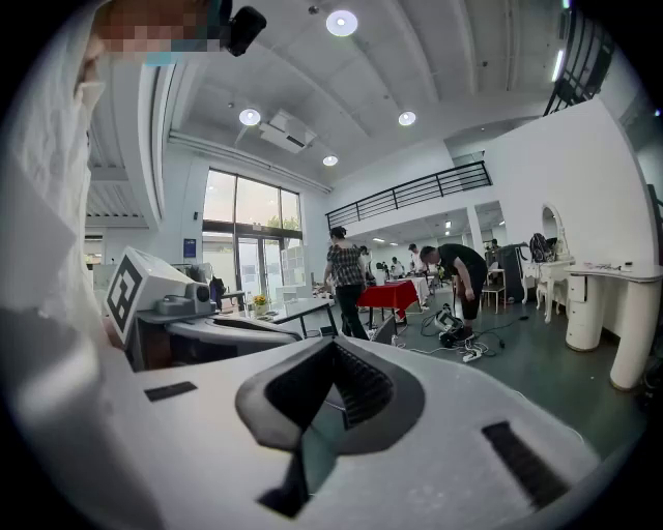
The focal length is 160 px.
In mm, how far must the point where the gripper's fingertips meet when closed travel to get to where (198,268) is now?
4112

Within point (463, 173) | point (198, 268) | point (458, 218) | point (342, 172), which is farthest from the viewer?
point (342, 172)

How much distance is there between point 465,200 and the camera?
3598 mm

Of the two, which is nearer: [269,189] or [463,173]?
[463,173]

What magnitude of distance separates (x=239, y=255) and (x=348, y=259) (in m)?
3.567

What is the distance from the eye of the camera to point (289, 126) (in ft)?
11.806

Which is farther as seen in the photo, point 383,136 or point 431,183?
point 383,136

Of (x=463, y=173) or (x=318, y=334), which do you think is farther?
(x=463, y=173)

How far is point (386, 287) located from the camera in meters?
2.081

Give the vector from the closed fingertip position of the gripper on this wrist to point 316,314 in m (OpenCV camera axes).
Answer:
(-0.451, 1.330, 3.847)

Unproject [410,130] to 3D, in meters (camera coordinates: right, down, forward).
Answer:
(2.720, -4.636, 4.254)

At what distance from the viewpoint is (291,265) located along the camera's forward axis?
4.700 meters

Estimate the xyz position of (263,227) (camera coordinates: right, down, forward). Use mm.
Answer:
(-2314, -1127, 4829)

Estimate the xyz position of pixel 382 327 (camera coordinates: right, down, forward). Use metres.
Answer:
(0.205, 0.279, 0.612)

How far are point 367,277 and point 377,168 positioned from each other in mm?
4935

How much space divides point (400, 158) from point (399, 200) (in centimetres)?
158.6

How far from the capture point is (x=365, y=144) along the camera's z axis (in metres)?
5.213

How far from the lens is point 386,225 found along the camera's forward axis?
17.204ft

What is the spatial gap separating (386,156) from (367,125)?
1.348 m

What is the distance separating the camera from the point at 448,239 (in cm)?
717.7

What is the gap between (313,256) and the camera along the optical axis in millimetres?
5973

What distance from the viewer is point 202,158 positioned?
3134 millimetres

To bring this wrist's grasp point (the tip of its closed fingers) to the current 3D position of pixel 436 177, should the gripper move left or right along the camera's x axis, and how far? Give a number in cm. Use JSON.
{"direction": "right", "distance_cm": 326.3}

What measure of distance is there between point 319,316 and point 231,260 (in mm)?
2930

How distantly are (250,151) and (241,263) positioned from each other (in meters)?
3.511

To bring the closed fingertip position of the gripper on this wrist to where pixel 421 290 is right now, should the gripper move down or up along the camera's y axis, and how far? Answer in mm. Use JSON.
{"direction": "down", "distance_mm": 512}

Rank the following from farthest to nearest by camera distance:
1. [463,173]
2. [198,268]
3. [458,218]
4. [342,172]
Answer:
[342,172] → [458,218] → [463,173] → [198,268]
